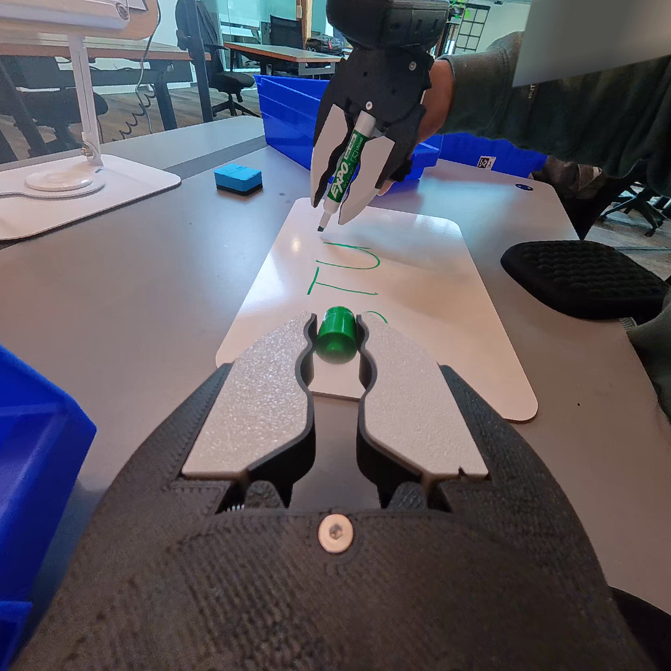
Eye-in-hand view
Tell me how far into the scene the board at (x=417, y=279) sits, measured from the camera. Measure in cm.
30.1 centimeters from the camera.

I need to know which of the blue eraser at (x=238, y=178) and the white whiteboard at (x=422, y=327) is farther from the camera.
The blue eraser is farther.

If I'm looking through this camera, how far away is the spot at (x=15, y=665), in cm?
Around 4.0 centimeters.

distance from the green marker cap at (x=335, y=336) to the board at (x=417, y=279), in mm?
Somewhere around 211 millimeters.

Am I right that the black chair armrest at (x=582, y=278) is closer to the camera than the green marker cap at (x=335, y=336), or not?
No

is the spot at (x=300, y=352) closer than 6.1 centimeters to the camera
No

